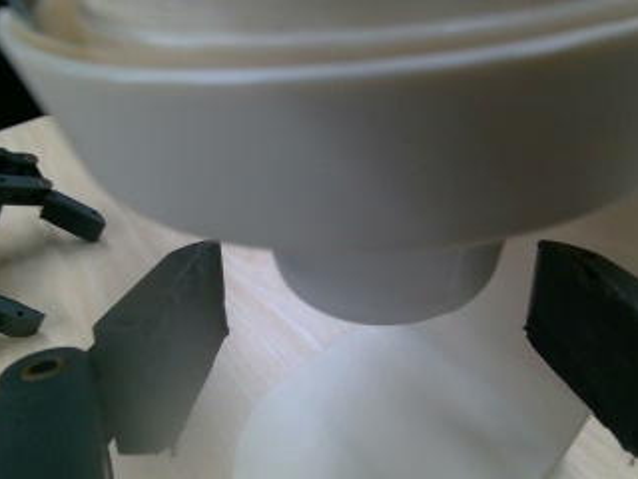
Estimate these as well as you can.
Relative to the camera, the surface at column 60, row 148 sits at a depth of 44.2 cm.
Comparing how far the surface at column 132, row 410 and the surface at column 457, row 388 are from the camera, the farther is the surface at column 457, row 388.
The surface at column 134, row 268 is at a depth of 29.9 cm.
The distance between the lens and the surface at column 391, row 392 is 20.2 cm.
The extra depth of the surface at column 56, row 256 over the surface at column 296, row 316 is 6.5 cm.
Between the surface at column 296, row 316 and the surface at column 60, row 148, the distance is 33.8 cm.
